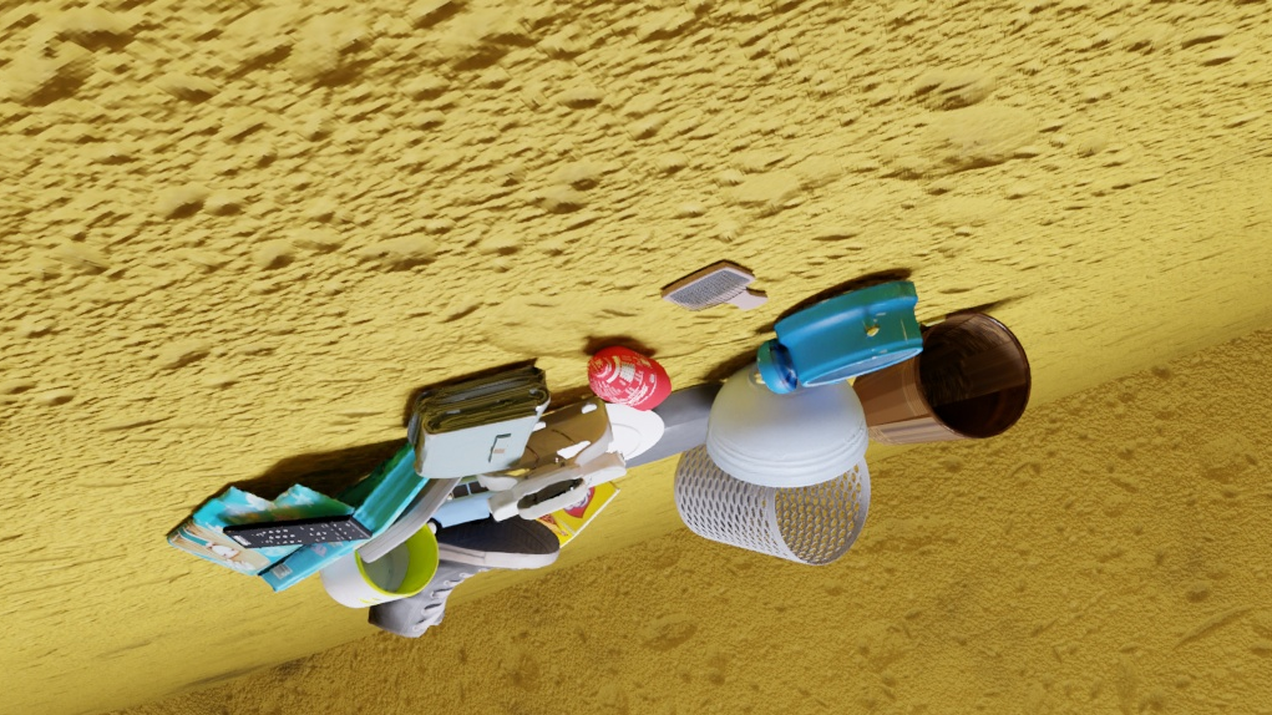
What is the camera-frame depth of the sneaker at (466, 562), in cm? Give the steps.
Opposite edges: (368, 619), (543, 524)
Actual span across the line of sight ≈ 21.8 cm
Apparent span = √((543 − 368)² + (619 − 524)²) = 199 px
Focal length ≈ 1140 px
Distance from the camera = focal length × actual span ÷ apparent span = 1140 × 21.8 ÷ 199 = 124.9 cm
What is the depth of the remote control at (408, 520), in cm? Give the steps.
Opposite edges: (364, 561), (455, 477)
Actual span across the line of sight ≈ 10.8 cm
Apparent span = √((455 − 364)² + (561 − 477)²) = 124 px
Distance from the camera = focal length × actual span ÷ apparent span = 1140 × 10.8 ÷ 124 = 99.3 cm
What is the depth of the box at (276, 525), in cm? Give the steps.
Opposite edges: (193, 555), (411, 446)
Actual span across the line of sight ≈ 20.9 cm
Apparent span = √((411 − 193)² + (555 − 446)²) = 244 px
Distance from the camera = focal length × actual span ÷ apparent span = 1140 × 20.9 ÷ 244 = 97.6 cm
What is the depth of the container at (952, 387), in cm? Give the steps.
Opposite edges: (854, 383), (1031, 382)
Actual span across the line of sight ≈ 19.2 cm
Apparent span = √((1031 − 854)² + (383 − 382)²) = 177 px
Distance from the camera = focal length × actual span ÷ apparent span = 1140 × 19.2 ÷ 177 = 123.7 cm
